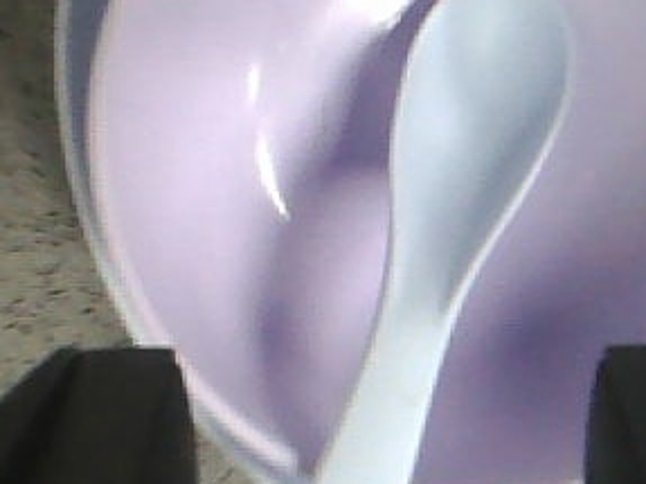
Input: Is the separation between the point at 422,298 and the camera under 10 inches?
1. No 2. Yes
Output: 2. Yes
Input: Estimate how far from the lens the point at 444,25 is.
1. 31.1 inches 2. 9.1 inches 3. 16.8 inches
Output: 2. 9.1 inches
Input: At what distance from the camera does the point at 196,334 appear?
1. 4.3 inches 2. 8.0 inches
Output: 2. 8.0 inches
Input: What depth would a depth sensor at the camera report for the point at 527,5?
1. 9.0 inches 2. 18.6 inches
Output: 1. 9.0 inches
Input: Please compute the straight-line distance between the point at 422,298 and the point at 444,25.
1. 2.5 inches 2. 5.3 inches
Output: 1. 2.5 inches
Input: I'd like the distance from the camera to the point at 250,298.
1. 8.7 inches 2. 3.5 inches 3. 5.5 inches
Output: 1. 8.7 inches
